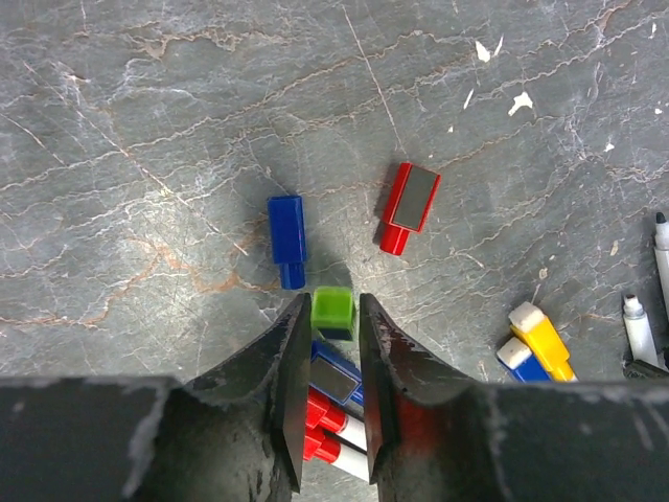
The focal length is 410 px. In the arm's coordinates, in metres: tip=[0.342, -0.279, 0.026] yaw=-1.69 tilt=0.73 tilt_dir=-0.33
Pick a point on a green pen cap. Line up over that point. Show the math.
Green pen cap: pixel (335, 311)
Spot straight below the gripper: (334, 303)
Offset right in the image ≈ -0.001 m
Offset up in the image ≈ 0.000 m
Image right, in the arm's axes = (cos(yaw), sin(yaw)) = (cos(-1.69), sin(-1.69)) = (-0.119, -0.993)
Image up, in the arm's axes = (-sin(yaw), cos(yaw)) = (0.993, -0.119)
Move = offset right × image right + offset up × image up = -0.001 × (-0.119, -0.993) + 0.000 × (0.993, -0.119) = (0.000, 0.001) m
Target = tip + move = (0.342, -0.279) + (0.000, 0.001) = (0.342, -0.278) m
Distance to move = √(0.000² + 0.001²) = 0.001 m
Lined up already (within 0.02 m)? 0.001 < 0.02, so yes
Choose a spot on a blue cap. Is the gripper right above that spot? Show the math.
Blue cap: pixel (285, 238)
Spot straight below the gripper: (334, 303)
Offset right in the image ≈ -0.017 m
Offset up in the image ≈ 0.025 m
Image right, in the arm's axes = (cos(yaw), sin(yaw)) = (cos(-1.69), sin(-1.69)) = (-0.119, -0.993)
Image up, in the arm's axes = (-sin(yaw), cos(yaw)) = (0.993, -0.119)
Move = offset right × image right + offset up × image up = -0.017 × (-0.119, -0.993) + 0.025 × (0.993, -0.119) = (0.027, 0.014) m
Target = tip + move = (0.342, -0.279) + (0.027, 0.014) = (0.369, -0.265) m
Distance to move = √(0.027² + 0.014²) = 0.030 m
Lined up (within 0.02 m)? 0.030 ≥ 0.02, so no
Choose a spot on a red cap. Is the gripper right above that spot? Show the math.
Red cap: pixel (409, 204)
Spot straight below the gripper: (334, 303)
Offset right in the image ≈ 0.027 m
Offset up in the image ≈ 0.035 m
Image right, in the arm's axes = (cos(yaw), sin(yaw)) = (cos(-1.69), sin(-1.69)) = (-0.119, -0.993)
Image up, in the arm's axes = (-sin(yaw), cos(yaw)) = (0.993, -0.119)
Move = offset right × image right + offset up × image up = 0.027 × (-0.119, -0.993) + 0.035 × (0.993, -0.119) = (0.032, -0.031) m
Target = tip + move = (0.342, -0.279) + (0.032, -0.031) = (0.374, -0.310) m
Distance to move = √(0.032² + (-0.031)²) = 0.045 m
Lined up (within 0.02 m)? 0.045 ≥ 0.02, so no
